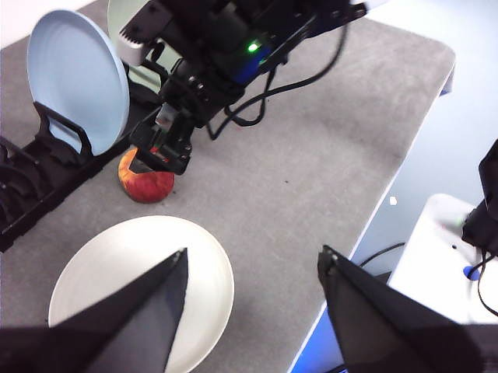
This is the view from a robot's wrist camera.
[INFO] the apple near (151, 186) lateral side: left
[INFO] measured depth of the apple near (151, 186): 46.4 cm
